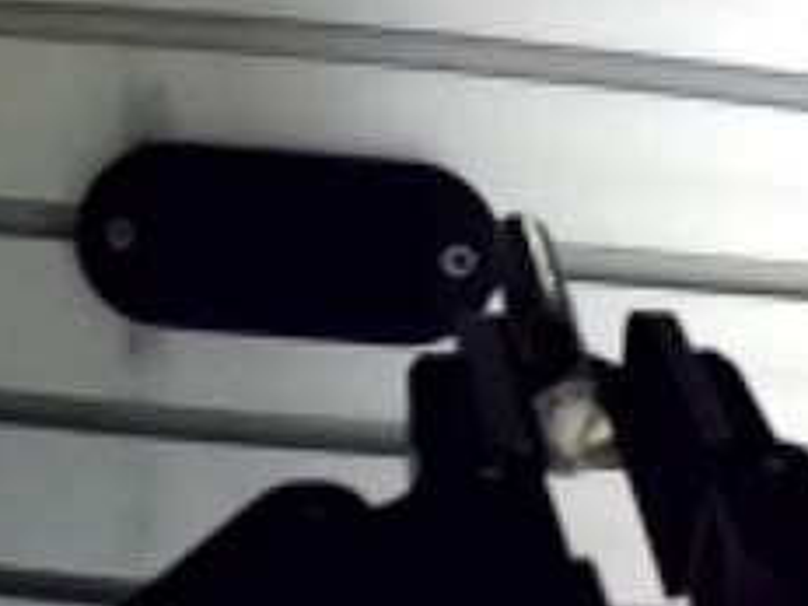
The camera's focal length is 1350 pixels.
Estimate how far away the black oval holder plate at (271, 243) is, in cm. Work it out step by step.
Physical size ≈ 4.3 cm
Edge pixels: (278, 333), (293, 155)
Apparent size = √((293 - 278)² + (333 - 155)²) = 179 px
Distance = focal length × physical size / apparent size = 1350 × 4.3 / 179 = 32.4 cm
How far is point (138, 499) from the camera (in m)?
0.345
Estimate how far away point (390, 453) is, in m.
0.347
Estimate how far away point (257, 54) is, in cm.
32.8
